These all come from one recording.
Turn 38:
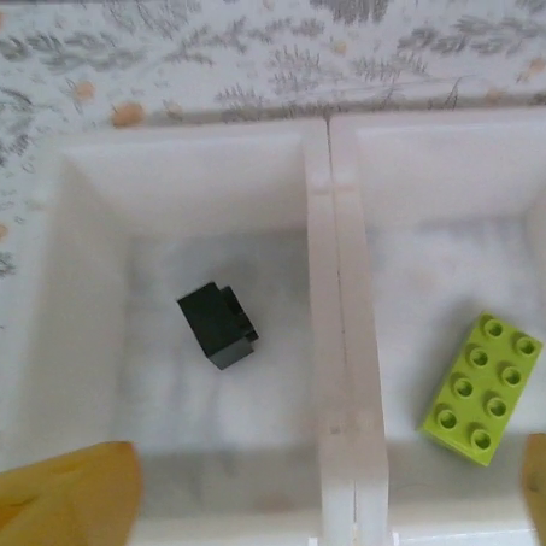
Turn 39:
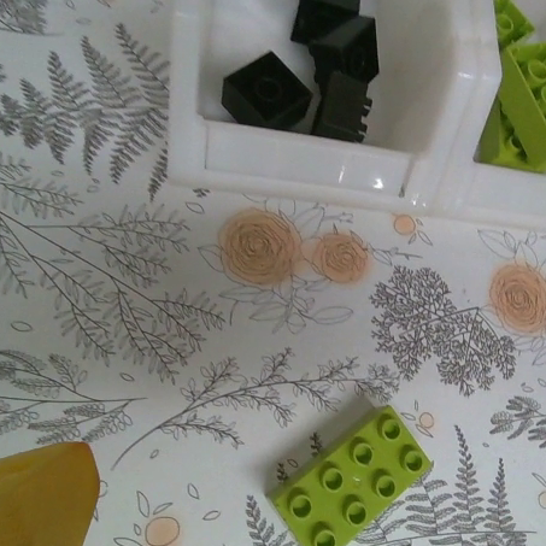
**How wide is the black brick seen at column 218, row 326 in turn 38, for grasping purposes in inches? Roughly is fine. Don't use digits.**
one inch

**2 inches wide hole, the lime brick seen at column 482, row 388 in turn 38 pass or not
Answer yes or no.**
yes

